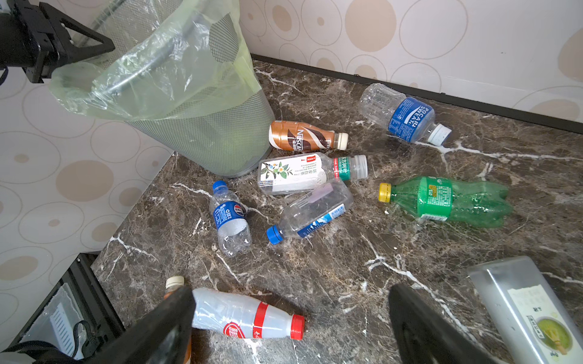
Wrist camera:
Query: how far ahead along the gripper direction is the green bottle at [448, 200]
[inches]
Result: The green bottle at [448, 200] is 7.0 in ahead.
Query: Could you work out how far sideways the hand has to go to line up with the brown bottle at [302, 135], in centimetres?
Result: 2.9 cm right or so.
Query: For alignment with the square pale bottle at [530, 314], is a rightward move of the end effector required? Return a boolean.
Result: True
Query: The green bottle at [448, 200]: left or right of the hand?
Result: I'm going with right.
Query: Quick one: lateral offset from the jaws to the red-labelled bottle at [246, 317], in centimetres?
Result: Maybe 6.8 cm left.
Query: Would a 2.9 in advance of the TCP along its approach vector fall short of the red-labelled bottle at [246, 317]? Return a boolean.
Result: True
